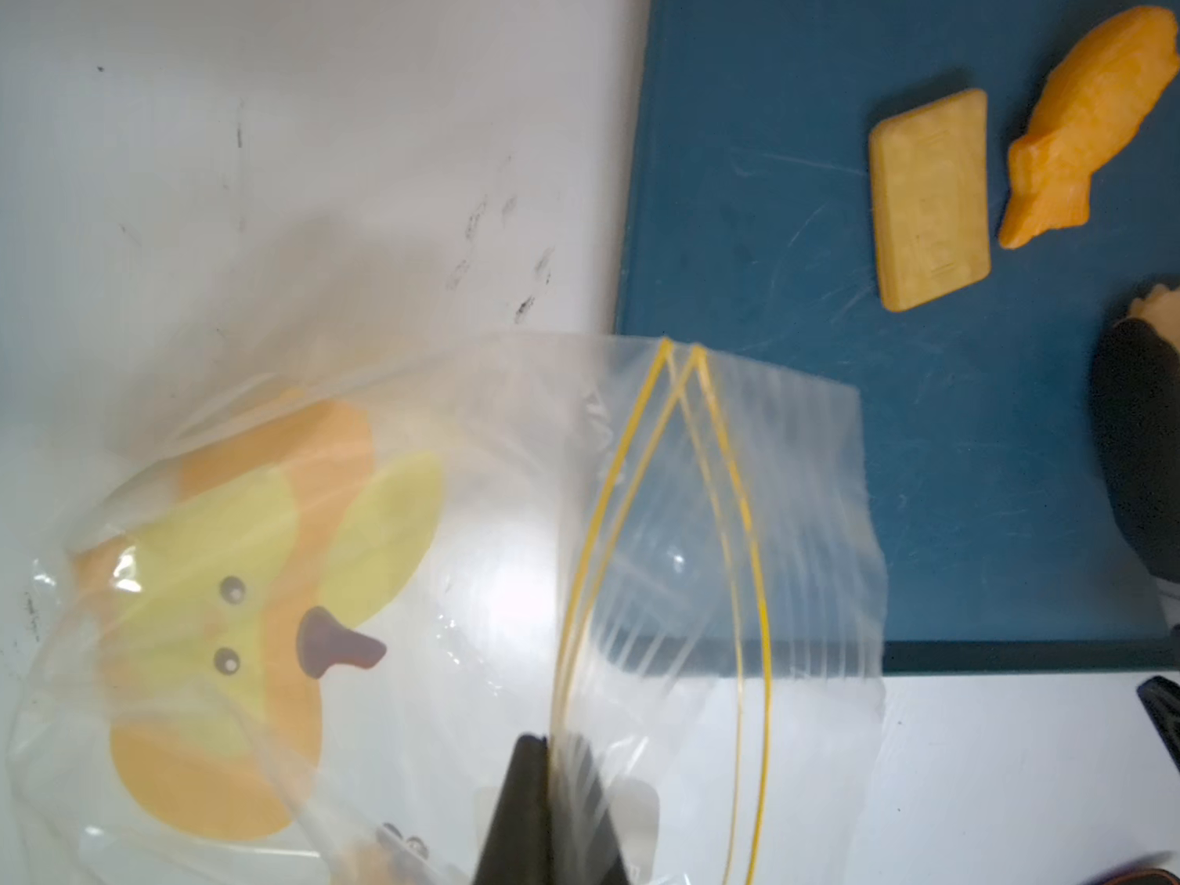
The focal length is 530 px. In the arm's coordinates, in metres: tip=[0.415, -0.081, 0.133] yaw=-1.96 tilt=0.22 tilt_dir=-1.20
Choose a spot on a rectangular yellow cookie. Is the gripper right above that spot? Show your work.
Rectangular yellow cookie: pixel (929, 210)
Spot straight below the gripper: (505, 508)
Error right in the image ~ 0.140 m
Error up in the image ~ 0.097 m
Image right, in the arm's axes = (cos(yaw), sin(yaw)) = (cos(-1.96), sin(-1.96)) = (-0.379, -0.925)
Image up, in the arm's axes = (-sin(yaw), cos(yaw)) = (0.925, -0.379)
Move = error right * image right + error up * image up = 0.140 * (-0.379, -0.925) + 0.097 * (0.925, -0.379) = (0.037, -0.166) m
Target = tip + move = (0.415, -0.081) + (0.037, -0.166) = (0.452, -0.247) m
Length of the move = sqrt(0.037**2 + (-0.166)**2) = 0.170 m
Lined up (within 0.02 m)? 0.170 >= 0.02, so no
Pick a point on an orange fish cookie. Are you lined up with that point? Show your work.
Orange fish cookie: pixel (1089, 128)
Spot straight below the gripper: (505, 508)
Error right in the image ~ 0.184 m
Error up in the image ~ 0.119 m
Image right, in the arm's axes = (cos(yaw), sin(yaw)) = (cos(-1.96), sin(-1.96)) = (-0.379, -0.925)
Image up, in the arm's axes = (-sin(yaw), cos(yaw)) = (0.925, -0.379)
Move = error right * image right + error up * image up = 0.184 * (-0.379, -0.925) + 0.119 * (0.925, -0.379) = (0.040, -0.215) m
Target = tip + move = (0.415, -0.081) + (0.040, -0.215) = (0.455, -0.296) m
Length of the move = sqrt(0.040**2 + (-0.215)**2) = 0.219 m
Lined up (within 0.02 m)? 0.219 >= 0.02, so no
